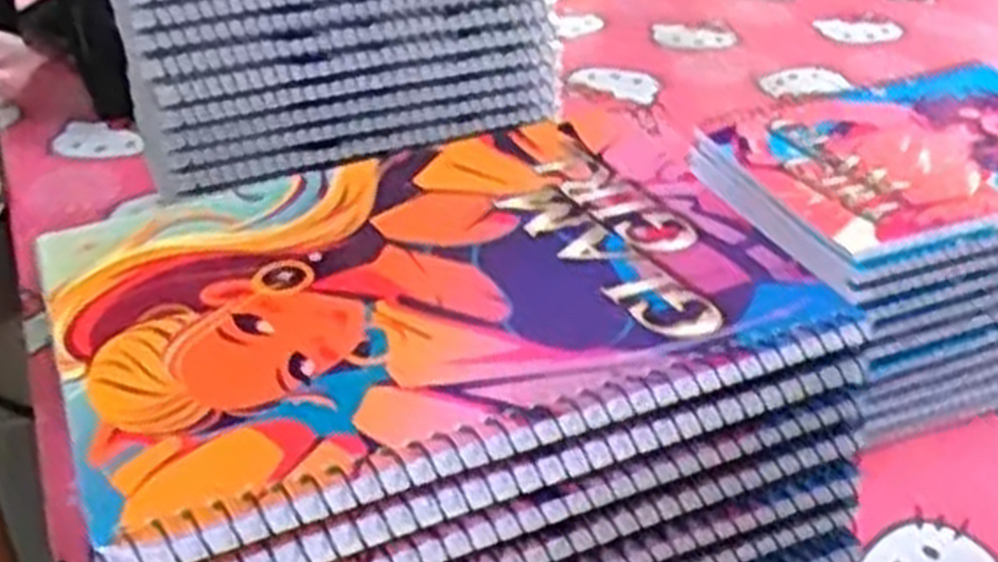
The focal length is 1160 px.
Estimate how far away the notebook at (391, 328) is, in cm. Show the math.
Endpoints: (86, 524), (829, 288)
Physical span ≈ 22.1 cm
Span in the image = √((829 − 86)² + (524 − 288)²) = 780 px
Distance from the camera = focal length × physical span ÷ span in the image = 1160 × 22.1 ÷ 780 = 32.9 cm
